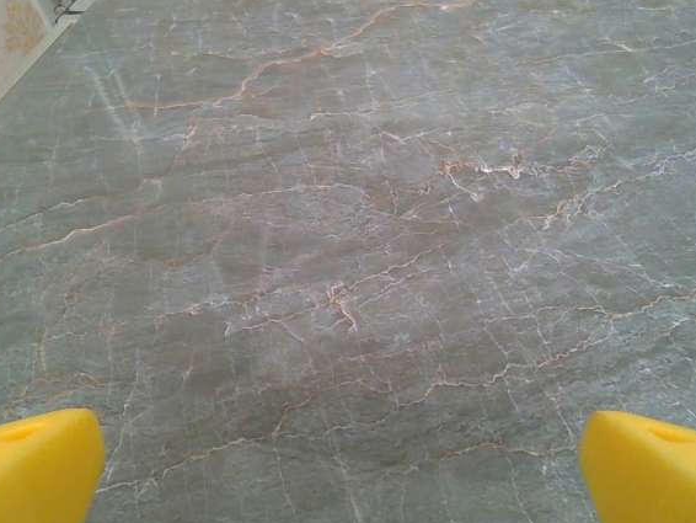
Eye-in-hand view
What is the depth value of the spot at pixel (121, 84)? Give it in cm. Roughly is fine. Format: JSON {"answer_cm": 29}
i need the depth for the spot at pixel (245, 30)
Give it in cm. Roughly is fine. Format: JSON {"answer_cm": 33}
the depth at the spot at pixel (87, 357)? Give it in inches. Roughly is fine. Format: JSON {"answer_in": 7}
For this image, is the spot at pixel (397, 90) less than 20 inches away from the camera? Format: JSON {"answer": true}
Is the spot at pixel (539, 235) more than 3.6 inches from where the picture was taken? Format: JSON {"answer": true}
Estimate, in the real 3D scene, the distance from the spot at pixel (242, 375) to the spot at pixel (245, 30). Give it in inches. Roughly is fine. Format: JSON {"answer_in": 10}
